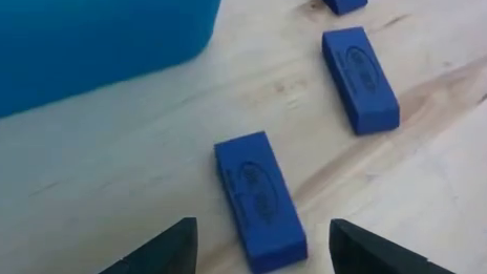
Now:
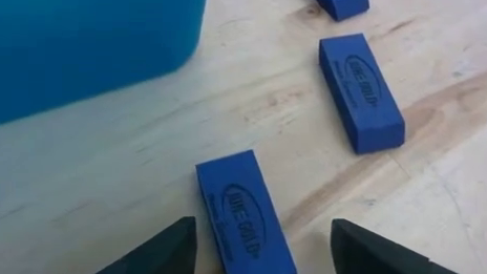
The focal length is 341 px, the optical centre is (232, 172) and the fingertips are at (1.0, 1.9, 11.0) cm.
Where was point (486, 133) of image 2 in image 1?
[472, 118]
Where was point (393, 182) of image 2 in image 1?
[389, 160]
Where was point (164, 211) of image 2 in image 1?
[183, 188]
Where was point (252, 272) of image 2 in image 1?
[266, 236]
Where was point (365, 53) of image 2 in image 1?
[365, 44]
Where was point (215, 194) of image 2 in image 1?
[232, 170]
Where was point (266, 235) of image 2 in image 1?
[278, 204]
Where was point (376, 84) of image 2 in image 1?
[374, 73]
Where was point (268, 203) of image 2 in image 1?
[279, 177]
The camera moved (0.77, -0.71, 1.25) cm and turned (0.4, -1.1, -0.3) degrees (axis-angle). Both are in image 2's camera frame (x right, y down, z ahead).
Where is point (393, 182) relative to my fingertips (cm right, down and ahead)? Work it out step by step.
Match in image 1: (389, 160)
Lens distortion: small
Corrected for the turn = (389, 160) rotated by (-0.4, 1.1, 0.3) degrees = (397, 163)
Shift in y = 163 - 182 = -19 px
Pixels from centre = 163 - 172 = -9 px
Depth = (focal length * move down - pixels from centre * move ahead) / shift = (341 * (-0.71) - (-9) * 1.25) / (-19) = (-242.11 - (-11.25)) / (-19) = -230.86 / (-19) = 12.2 cm
Right of the camera = (x - centre x) * depth / focal length = (393 - 232) * 12.2 / 341 = 5.8 cm
Down from the camera = (y - centre y) * depth / focal length = (182 - 172) * 12.2 / 341 = 0.4 cm
Offset = (right, down, depth) - fingertips = (5.8, 0.4, 12.2) - (1.0, 1.9, 11.0) = (4.8, -1.5, 1.2) cm
Would the fingertips close on that exact spot? no
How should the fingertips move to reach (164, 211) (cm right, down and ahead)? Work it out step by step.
Match in image 1: (183, 188)
Lens distortion: small
Corrected for the turn = (183, 188) rotated by (-0.4, 1.1, 0.3) degrees = (190, 190)
Shift in x = 190 - 164 = 26 px
Pixels from centre = 190 - 232 = -42 px
Depth = (focal length * move right - pixels from centre * move ahead) / shift = (341 * 0.77 - (-42) * 1.25) / 26 = (262.57 - (-52.5)) / 26 = 315.07 / 26 = 12.1 cm
Right of the camera = (x - centre x) * depth / focal length = (164 - 232) * 12.1 / 341 = -2.4 cm
Down from the camera = (y - centre y) * depth / focal length = (211 - 172) * 12.1 / 341 = 1.4 cm
Offset = (right, down, depth) - fingertips = (-2.4, 1.4, 12.1) - (1.0, 1.9, 11.0) = (-3.4, -0.5, 1.1) cm
Would the fingertips close on that exact spot? maybe
